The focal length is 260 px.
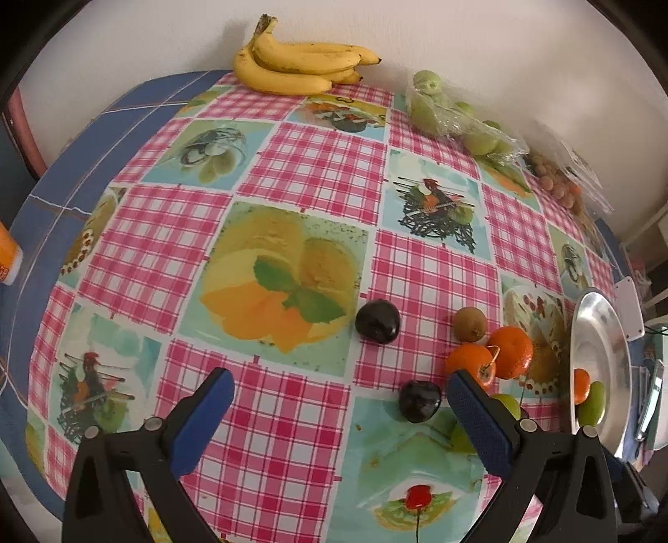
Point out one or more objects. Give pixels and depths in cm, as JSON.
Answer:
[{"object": "plum", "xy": [419, 400], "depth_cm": 13.6}]

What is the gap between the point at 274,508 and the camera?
0.113m

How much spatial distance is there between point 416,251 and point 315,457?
169 mm

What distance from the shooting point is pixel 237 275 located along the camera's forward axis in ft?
0.555

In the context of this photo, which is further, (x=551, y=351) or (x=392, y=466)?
(x=551, y=351)

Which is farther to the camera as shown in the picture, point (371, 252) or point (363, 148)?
point (363, 148)

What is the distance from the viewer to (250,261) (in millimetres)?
175

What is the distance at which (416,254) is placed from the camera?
20.0 centimetres

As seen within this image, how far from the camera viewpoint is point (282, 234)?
7.34 inches

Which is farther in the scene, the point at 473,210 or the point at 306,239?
the point at 473,210

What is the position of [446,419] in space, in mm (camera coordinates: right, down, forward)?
(76, 88, 153)

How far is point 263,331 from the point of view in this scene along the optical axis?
158mm

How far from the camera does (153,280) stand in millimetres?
156

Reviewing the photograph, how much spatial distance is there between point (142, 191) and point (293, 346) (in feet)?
0.700

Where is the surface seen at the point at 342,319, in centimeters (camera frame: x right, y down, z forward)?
(0.2, 1.7, 17.0)

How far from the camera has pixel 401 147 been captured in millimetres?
254

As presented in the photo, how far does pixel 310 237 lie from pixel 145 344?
0.479 ft

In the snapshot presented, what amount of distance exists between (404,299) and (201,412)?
0.150 m
